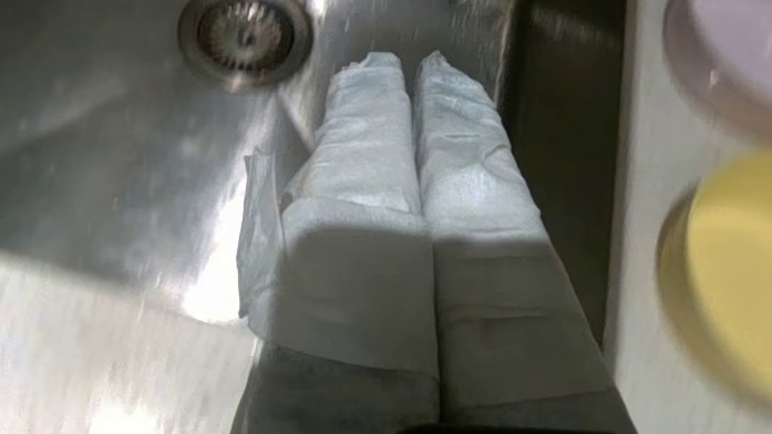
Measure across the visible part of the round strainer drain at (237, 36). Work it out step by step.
Real span ~ 11.3 cm
Edge pixels: (185, 54), (306, 14)
Span in pixels = sqrt((306 - 185)**2 + (54 - 14)**2) = 127 px
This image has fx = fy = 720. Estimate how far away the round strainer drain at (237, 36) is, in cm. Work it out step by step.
Distance = focal length * real span / span in pixels = 720 * 11.3 / 127 = 64.1 cm
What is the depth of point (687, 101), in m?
0.39
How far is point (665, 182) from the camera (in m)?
0.37
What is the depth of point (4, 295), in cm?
30.4
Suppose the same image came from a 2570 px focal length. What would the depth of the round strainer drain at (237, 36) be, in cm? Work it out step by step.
Distance = focal length * real span / span in pixels = 2570 * 11.3 / 127 = 228.7 cm
